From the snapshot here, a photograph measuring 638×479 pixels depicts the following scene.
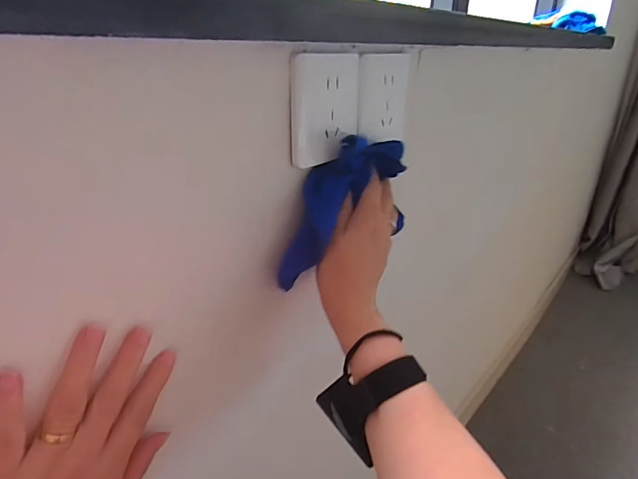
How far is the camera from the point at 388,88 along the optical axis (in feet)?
1.36

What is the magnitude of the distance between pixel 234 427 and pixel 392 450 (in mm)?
587

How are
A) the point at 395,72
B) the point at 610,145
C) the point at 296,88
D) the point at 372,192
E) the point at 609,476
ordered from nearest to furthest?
the point at 296,88 → the point at 372,192 → the point at 395,72 → the point at 609,476 → the point at 610,145

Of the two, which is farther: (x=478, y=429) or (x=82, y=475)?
(x=478, y=429)

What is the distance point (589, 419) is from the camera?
3.444 feet

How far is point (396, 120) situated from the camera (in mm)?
437

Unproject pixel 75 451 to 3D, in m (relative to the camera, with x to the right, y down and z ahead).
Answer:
(-0.139, 0.122, 0.245)

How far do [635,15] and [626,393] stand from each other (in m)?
1.27

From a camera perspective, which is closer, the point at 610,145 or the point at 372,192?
the point at 372,192

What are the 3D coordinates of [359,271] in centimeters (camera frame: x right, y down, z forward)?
(3.2, 2.6, 34.1)

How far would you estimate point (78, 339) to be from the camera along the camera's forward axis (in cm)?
24.6

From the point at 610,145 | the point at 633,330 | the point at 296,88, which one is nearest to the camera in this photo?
the point at 296,88

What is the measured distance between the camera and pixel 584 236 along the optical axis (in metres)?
1.77

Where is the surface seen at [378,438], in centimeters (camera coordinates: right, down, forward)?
(4.2, 13.8, 29.8)

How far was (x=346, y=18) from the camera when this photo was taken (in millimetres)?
323

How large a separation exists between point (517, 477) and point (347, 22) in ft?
3.14

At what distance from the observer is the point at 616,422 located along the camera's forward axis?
1047 mm

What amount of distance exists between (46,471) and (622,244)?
193.6cm

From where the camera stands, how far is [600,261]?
1712mm

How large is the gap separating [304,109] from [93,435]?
26.3 cm

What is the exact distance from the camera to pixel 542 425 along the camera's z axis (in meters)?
1.04

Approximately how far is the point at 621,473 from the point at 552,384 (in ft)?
0.77

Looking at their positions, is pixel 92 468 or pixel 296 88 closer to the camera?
pixel 92 468
